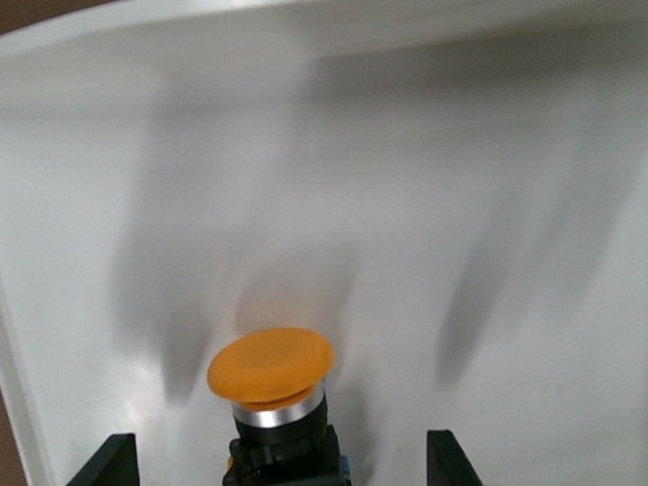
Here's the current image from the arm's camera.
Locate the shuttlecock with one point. can't see any shuttlecock
How far into the scene is pixel x=620, y=369, counting from the camera in centimeters? Roughly is fine. Say it as you would aloud. seventeen centimetres
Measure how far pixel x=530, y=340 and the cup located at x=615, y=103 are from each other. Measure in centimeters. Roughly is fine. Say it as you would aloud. no cup in view
From where this photo was taken, how far away is the orange-capped button located at x=274, y=397 in centimeters? Roughly is fine. Say it as you would aloud. thirteen centimetres
Depth-wise, pixel x=455, y=203 or pixel x=270, y=41: which comes first? pixel x=270, y=41
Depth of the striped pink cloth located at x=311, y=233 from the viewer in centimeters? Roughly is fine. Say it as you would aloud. no striped pink cloth visible
